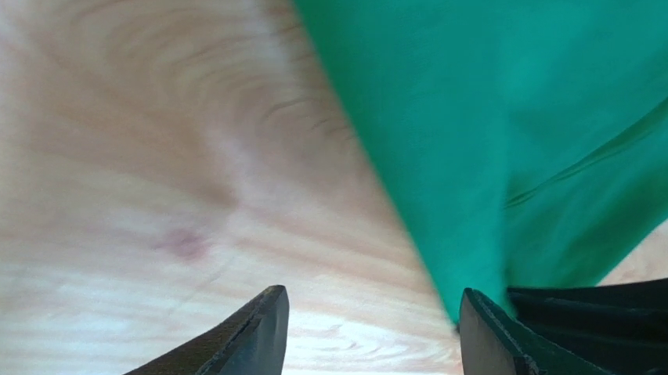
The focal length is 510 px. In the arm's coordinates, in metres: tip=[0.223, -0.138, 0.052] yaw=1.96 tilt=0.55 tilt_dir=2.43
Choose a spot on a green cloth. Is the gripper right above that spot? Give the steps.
Green cloth: pixel (565, 81)
Spot straight below the gripper: (311, 219)
Offset right in the image ≈ 0.110 m
Offset up in the image ≈ 0.034 m
Image right, in the arm's axes = (cos(yaw), sin(yaw)) = (cos(1.96), sin(1.96)) = (-0.379, 0.925)
Image up, in the arm's axes = (-sin(yaw), cos(yaw)) = (-0.925, -0.379)
Move = offset right * image right + offset up * image up = 0.110 * (-0.379, 0.925) + 0.034 * (-0.925, -0.379) = (-0.073, 0.089) m
Goal = tip + move = (0.223, -0.138) + (-0.073, 0.089) = (0.150, -0.049) m
Length of the move = sqrt((-0.073)^2 + 0.089^2) = 0.115 m
Lined up (within 0.02 m)? 0.115 >= 0.02, so no
